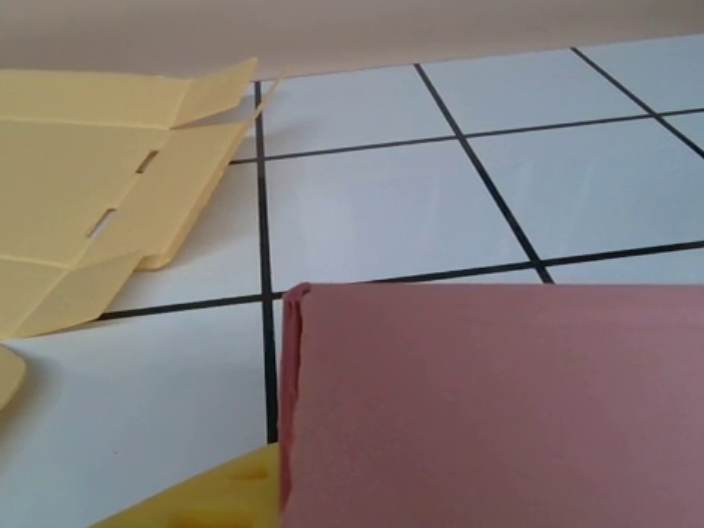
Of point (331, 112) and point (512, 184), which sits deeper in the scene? Point (331, 112)
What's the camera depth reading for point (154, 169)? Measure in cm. 27.1 centimeters
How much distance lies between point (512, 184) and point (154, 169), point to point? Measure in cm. 16.2 centimeters
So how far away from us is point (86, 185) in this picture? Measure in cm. 27.0 centimeters
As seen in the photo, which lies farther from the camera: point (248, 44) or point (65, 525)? Point (248, 44)
